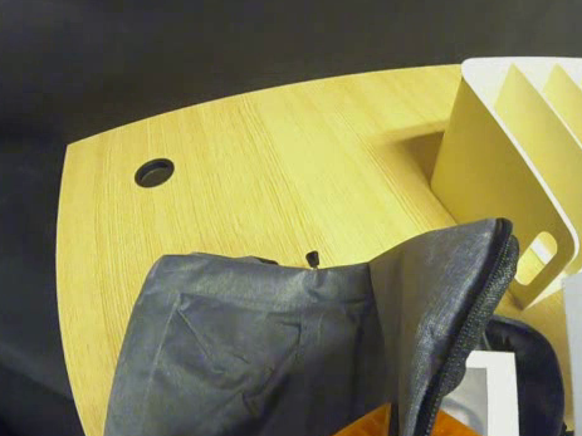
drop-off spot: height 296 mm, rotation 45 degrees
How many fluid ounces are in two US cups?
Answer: 16 fluid ounces
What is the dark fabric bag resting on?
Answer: The dark fabric bag is resting on a light wooden table.
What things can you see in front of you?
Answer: I can see a light wooden table with a round dark hole, a dark zippered bag, a white organizer with dividers, and part of something orange.
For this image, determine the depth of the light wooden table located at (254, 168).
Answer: The camera is 0.536 metres from the light wooden table located at (254, 168).
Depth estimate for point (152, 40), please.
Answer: About 0.494 metres from the camera.
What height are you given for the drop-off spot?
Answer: 296 mm
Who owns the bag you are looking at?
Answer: I can't tell from the photo.
